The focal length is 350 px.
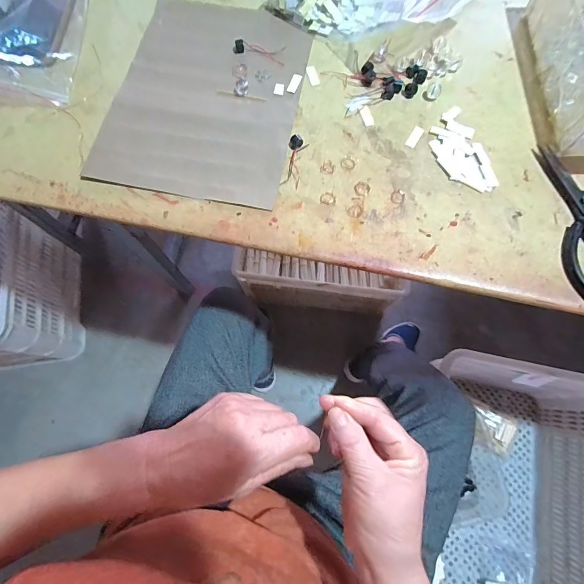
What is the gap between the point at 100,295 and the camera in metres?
1.132

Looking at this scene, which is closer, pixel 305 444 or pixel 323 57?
pixel 305 444

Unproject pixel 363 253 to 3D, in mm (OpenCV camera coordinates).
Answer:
(70, -38, 345)

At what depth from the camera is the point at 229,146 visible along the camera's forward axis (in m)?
0.383

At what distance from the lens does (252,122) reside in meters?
0.396

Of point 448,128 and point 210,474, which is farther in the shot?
point 448,128

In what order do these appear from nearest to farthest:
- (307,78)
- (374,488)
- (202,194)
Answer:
(374,488), (202,194), (307,78)

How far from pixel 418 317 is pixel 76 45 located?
102.3cm

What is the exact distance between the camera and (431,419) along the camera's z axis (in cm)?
53.8

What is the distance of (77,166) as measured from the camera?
379mm

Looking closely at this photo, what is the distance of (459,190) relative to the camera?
0.369 m

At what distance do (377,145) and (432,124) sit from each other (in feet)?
0.233

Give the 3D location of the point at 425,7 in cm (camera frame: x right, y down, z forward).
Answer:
(12.9, -27.5, 33.9)

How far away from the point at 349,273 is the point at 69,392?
885mm

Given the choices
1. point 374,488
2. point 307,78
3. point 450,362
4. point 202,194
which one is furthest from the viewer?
point 450,362

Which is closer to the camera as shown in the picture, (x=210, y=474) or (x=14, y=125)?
(x=210, y=474)

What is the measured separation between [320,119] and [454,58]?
7.01 inches

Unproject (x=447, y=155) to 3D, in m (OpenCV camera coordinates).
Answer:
(0.168, -0.148, 0.381)

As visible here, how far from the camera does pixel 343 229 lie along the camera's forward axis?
35.4 centimetres

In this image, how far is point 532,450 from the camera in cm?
96.9

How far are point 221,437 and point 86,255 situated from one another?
3.566 ft

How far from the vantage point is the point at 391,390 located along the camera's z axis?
26.34 inches

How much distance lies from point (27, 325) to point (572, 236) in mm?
1039
